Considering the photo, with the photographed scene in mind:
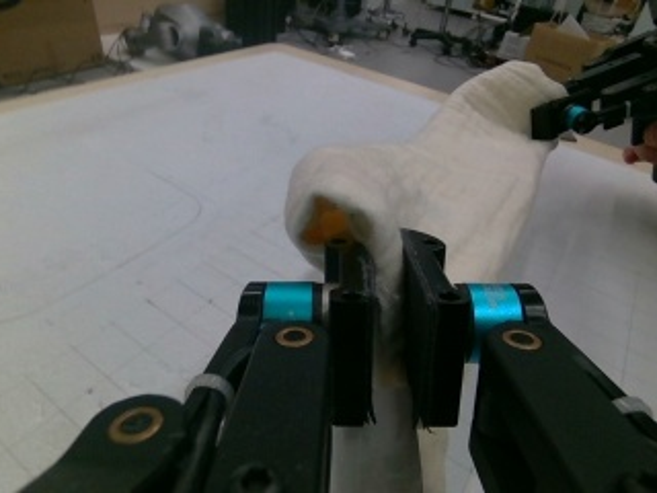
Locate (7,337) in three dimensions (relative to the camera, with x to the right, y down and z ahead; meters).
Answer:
(-0.145, 0.041, 0.202)

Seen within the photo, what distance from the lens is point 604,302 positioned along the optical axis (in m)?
0.27

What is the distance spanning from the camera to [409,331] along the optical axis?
3.67 inches

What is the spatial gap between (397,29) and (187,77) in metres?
3.49

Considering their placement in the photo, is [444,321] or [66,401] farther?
[66,401]

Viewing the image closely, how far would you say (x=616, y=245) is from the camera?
317 millimetres

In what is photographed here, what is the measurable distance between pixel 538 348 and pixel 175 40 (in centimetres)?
261.9

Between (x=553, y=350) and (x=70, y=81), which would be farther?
(x=70, y=81)

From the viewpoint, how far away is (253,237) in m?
0.28

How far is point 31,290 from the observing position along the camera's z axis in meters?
0.23

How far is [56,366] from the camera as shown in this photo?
0.19 m

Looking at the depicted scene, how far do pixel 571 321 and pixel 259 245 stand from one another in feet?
0.61

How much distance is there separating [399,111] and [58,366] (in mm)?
397

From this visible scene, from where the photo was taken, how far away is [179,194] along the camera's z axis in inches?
12.09

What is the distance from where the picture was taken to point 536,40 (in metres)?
2.88

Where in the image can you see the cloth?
[456,175]

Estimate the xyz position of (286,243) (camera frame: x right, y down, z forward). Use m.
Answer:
(-0.026, -0.002, 0.277)

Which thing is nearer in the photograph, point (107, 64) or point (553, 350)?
point (553, 350)
